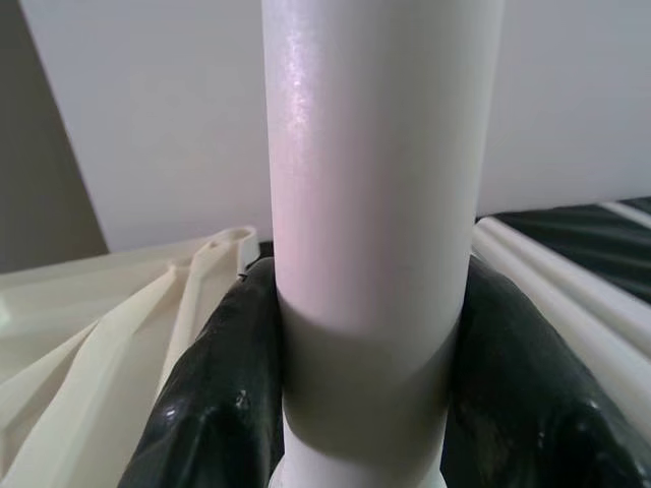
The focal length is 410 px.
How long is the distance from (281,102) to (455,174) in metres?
0.029

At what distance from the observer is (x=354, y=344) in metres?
0.067

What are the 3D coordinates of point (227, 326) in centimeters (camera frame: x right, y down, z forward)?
(-1.6, 1.4, 6.6)

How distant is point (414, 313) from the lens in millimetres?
65

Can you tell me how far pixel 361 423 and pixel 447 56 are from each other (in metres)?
0.060

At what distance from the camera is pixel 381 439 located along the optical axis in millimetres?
73

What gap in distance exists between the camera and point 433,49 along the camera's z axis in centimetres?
5.6

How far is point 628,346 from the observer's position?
9.38 inches

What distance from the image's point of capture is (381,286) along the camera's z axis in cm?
6.3

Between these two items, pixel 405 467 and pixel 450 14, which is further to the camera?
pixel 405 467

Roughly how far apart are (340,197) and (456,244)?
20 mm

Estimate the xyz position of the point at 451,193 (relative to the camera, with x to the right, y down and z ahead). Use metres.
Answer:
(0.019, -0.007, 0.063)

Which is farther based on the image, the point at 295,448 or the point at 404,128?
the point at 295,448

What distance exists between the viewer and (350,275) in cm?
6.4

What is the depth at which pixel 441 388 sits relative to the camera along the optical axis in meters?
0.074

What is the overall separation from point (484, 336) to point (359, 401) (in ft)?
0.077

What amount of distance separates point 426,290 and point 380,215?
0.014 metres

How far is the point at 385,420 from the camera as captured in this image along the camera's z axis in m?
0.071

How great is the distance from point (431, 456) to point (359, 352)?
0.031 metres

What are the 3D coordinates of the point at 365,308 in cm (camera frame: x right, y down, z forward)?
(0.6, 1.1, 6.5)
